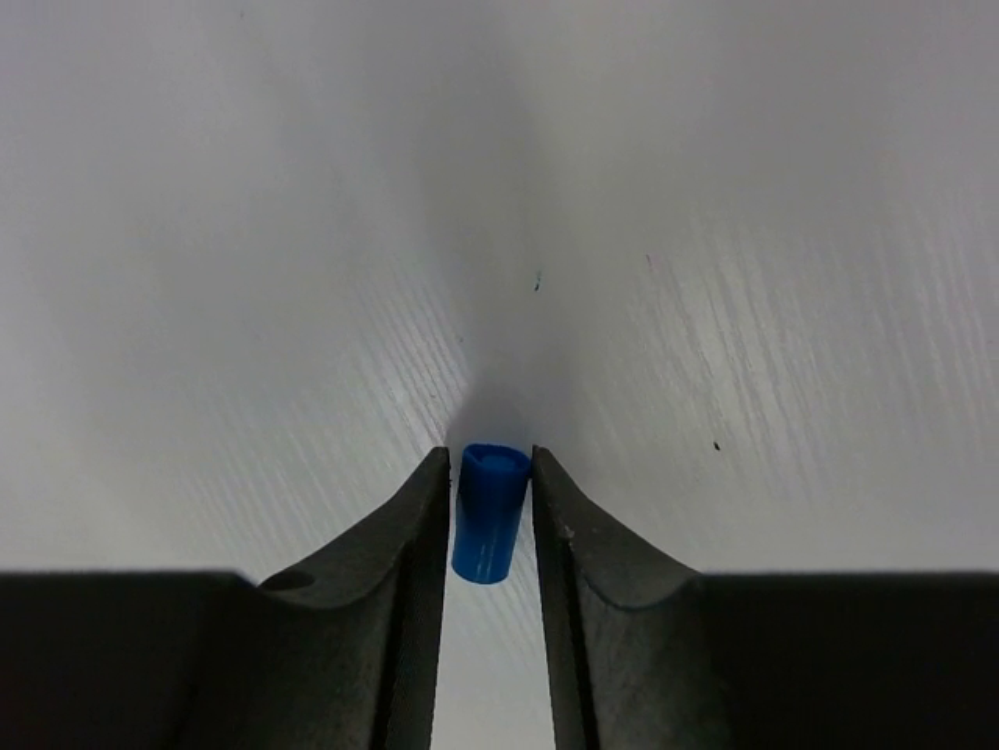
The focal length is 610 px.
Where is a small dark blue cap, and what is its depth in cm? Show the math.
Position in the image: (494, 477)
Edges: (479, 581), (498, 445)
Span in pixels = sqrt((498 - 479)**2 + (581 - 445)**2) = 137 px
Real span ~ 3.3 cm
Distance from the camera = focal length * real span / span in pixels = 610 * 3.3 / 137 = 14.7 cm
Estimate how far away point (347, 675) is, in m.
0.06
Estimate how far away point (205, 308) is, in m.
0.15
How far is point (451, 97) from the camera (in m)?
0.13
